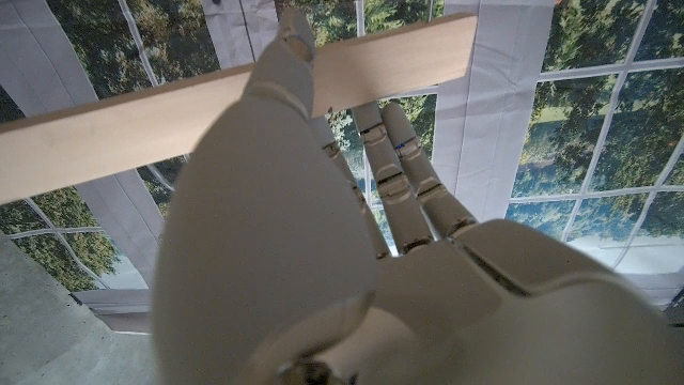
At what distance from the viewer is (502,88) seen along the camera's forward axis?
0.377 meters

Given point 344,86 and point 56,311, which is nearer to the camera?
point 344,86

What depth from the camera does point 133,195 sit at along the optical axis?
19.71 inches

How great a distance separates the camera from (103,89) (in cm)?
39.9

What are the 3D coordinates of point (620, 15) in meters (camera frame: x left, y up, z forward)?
(-0.397, 0.235, 0.333)

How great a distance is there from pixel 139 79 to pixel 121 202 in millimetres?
265

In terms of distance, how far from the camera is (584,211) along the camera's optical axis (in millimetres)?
465

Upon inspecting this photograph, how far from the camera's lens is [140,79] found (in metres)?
0.385

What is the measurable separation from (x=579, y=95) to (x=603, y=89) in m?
0.036

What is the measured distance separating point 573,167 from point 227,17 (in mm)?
616

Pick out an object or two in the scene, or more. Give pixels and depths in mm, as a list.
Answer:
- stick [161,116]: 117 mm

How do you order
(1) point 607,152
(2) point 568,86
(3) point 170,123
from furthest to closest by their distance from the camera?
(1) point 607,152, (2) point 568,86, (3) point 170,123

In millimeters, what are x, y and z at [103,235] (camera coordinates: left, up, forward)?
(550, -81, 560)

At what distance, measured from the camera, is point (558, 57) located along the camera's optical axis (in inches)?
14.01

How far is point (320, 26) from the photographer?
34.2 centimetres

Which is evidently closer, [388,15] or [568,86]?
[388,15]

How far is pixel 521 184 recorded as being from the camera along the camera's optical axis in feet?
1.462

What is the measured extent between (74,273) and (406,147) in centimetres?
91.2
